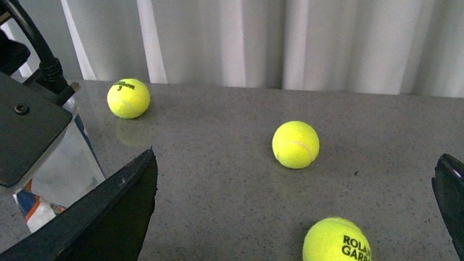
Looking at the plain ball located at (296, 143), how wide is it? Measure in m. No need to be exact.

Around 0.07 metres

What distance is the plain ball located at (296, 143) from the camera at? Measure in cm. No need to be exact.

Around 45 centimetres

